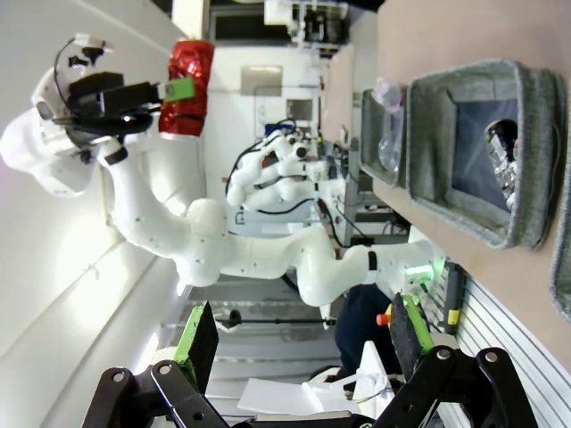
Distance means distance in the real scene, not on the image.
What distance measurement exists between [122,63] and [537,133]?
3.209 meters

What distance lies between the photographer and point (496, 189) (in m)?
0.410

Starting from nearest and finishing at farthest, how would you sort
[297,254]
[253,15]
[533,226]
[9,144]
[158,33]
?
[533,226]
[9,144]
[297,254]
[158,33]
[253,15]

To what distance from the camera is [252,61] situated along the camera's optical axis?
17.242 feet

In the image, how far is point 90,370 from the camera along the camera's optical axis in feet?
6.719

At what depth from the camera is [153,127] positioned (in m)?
3.396

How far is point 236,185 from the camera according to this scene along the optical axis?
1968 mm

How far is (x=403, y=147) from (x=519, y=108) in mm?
364

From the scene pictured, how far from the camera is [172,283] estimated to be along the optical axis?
402.0cm

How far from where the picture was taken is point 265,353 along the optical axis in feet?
11.903

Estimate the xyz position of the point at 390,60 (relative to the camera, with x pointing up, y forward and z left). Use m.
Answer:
(0.450, 0.814, -0.300)

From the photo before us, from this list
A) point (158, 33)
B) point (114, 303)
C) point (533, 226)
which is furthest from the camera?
point (158, 33)

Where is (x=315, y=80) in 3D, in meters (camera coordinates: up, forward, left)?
(2.390, 5.258, -0.547)

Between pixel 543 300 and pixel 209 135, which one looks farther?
pixel 209 135

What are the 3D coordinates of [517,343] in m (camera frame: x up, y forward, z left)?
(-0.240, 0.492, -0.456)

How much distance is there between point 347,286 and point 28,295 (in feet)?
6.024

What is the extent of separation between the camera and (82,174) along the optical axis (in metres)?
0.454

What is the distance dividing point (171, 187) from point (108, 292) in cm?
193.7

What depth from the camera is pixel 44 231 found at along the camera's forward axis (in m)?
1.689

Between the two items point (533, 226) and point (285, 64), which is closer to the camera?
point (533, 226)

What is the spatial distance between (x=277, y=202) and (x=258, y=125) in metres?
3.901

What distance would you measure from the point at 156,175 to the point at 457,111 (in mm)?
3564

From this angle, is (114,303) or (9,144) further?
(114,303)
